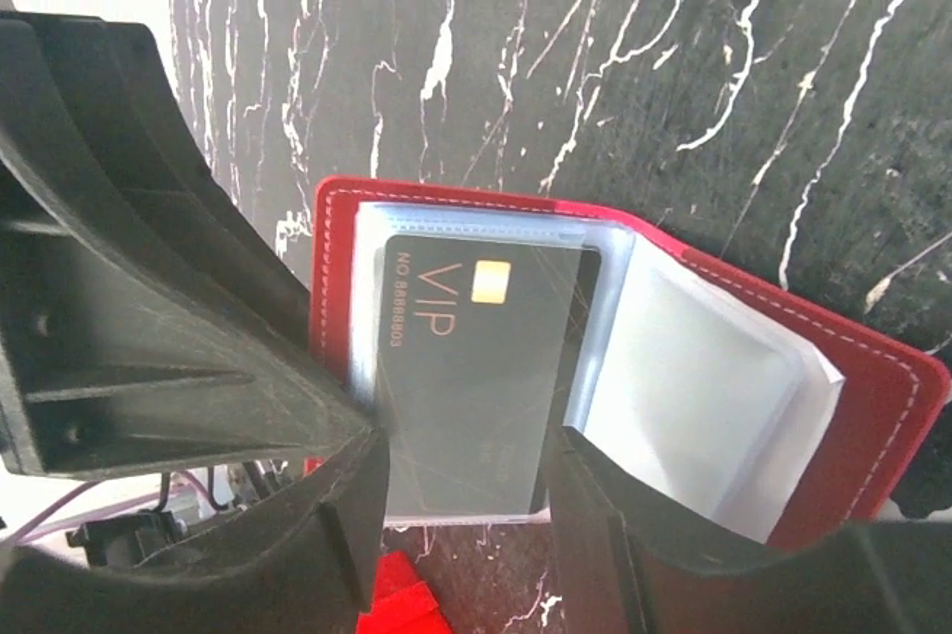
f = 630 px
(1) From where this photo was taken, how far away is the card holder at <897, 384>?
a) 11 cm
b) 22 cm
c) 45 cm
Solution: a) 11 cm
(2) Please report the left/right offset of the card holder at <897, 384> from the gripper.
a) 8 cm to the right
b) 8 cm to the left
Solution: a) 8 cm to the right
